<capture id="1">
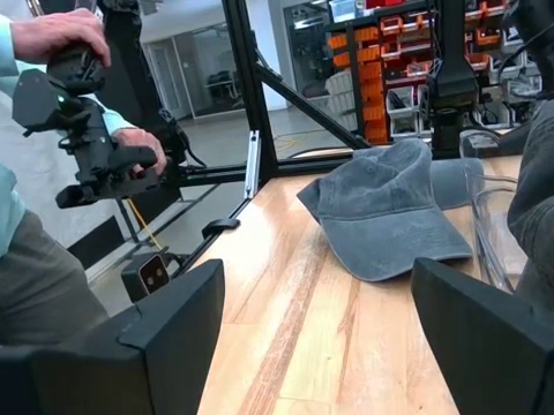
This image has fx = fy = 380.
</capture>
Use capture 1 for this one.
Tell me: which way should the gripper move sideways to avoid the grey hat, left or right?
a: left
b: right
a
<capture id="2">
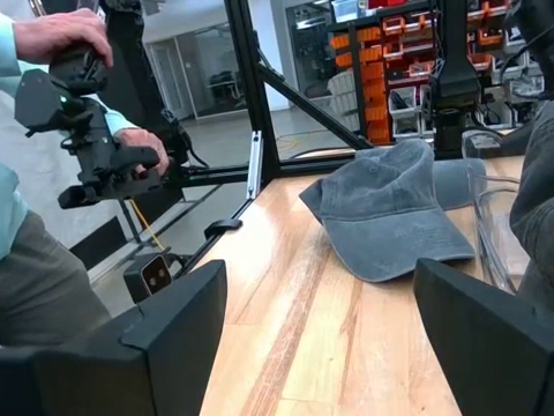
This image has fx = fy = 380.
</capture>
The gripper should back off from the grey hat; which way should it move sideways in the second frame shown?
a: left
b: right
a
